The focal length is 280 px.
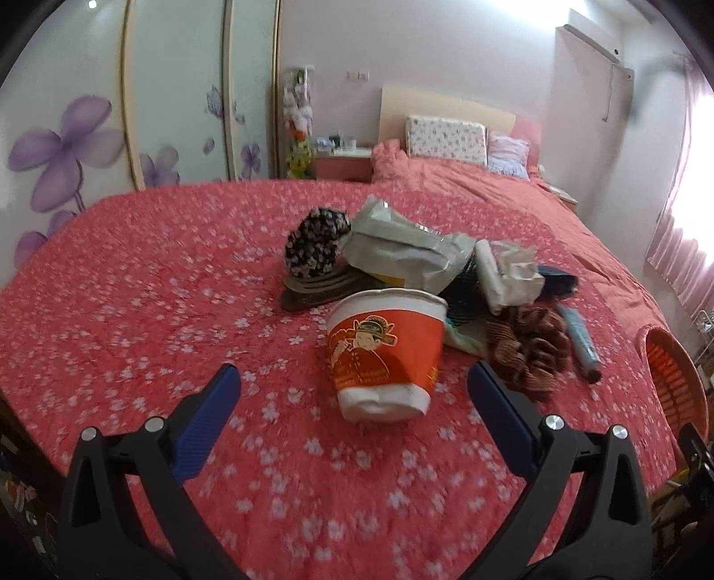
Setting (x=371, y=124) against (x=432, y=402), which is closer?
(x=432, y=402)

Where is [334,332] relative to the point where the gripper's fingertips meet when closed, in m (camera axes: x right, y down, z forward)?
(-0.016, -0.007, 0.062)

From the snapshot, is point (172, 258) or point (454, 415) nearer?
point (454, 415)

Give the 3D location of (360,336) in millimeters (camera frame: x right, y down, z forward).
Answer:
(2, 28, 173)

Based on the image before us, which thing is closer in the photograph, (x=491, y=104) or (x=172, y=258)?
(x=172, y=258)

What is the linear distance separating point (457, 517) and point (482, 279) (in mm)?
180

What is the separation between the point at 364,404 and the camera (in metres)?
0.148

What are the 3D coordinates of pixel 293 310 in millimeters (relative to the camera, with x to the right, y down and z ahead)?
(-55, 16, 238)

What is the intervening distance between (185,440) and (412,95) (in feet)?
7.577

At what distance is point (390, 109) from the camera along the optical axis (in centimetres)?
177.1

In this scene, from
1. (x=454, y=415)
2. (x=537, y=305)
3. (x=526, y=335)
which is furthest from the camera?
(x=537, y=305)

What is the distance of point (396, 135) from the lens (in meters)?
1.880

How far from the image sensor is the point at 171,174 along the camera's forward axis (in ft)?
2.995

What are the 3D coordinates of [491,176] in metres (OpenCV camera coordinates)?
(0.953, -0.826, 1.660)

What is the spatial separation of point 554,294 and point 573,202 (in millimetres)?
2463

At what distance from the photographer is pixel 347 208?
16.43 inches

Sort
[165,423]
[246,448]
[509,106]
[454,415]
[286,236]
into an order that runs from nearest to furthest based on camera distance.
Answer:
[165,423], [246,448], [454,415], [286,236], [509,106]

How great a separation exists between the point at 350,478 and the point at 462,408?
9.3cm

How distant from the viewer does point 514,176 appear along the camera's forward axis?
1.749m

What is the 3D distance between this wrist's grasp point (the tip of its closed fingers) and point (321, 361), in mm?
77

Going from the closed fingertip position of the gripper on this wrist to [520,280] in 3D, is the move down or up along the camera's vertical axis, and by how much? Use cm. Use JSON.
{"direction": "up", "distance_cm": 4.4}

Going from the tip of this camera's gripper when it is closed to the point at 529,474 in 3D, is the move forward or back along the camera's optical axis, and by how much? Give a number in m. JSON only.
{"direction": "back", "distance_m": 0.075}

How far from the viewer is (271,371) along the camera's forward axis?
19.0 centimetres

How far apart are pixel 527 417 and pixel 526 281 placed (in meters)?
0.156

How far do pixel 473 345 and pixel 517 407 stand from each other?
0.144 meters

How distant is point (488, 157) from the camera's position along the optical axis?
1.793 m

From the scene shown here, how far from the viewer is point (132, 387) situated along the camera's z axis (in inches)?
6.09
